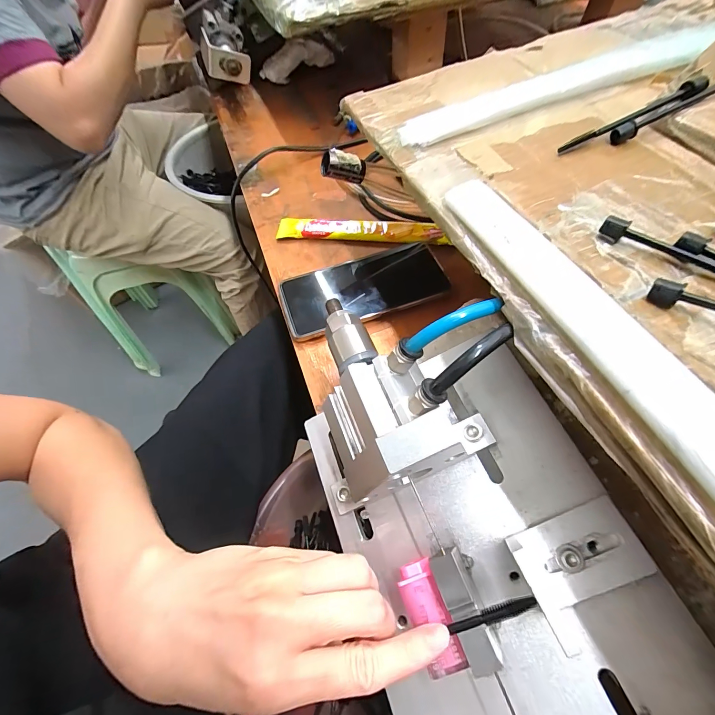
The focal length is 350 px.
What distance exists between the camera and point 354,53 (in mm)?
625

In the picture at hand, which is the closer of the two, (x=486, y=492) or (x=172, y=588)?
(x=172, y=588)

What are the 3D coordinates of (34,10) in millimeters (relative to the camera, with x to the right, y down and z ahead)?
(-490, -526, 527)

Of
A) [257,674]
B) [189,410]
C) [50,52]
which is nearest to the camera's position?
[257,674]

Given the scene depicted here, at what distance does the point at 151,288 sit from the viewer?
1361 mm

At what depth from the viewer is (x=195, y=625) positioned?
14.8cm

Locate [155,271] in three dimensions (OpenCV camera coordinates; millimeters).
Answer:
(-505, -215, 869)

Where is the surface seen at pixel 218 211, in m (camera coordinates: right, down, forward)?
(-0.310, -0.325, 0.775)

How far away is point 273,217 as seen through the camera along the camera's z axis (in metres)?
0.425

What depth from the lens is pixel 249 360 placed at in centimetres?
43.2

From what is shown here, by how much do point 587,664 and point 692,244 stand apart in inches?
8.27

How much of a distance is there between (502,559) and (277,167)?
1.639ft

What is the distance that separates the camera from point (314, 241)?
399mm

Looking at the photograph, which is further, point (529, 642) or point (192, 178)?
point (192, 178)

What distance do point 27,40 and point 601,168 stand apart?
687 mm

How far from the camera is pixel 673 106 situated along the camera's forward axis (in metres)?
0.227

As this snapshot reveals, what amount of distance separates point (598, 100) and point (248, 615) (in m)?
0.392

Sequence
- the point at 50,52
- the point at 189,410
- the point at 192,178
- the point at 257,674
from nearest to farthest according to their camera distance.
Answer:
1. the point at 257,674
2. the point at 189,410
3. the point at 50,52
4. the point at 192,178

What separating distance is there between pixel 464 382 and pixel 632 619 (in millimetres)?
144

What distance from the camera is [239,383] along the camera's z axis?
1.393ft

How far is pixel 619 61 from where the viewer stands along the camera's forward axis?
0.264 m

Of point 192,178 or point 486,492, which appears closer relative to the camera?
point 486,492

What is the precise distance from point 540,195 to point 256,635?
26.9cm
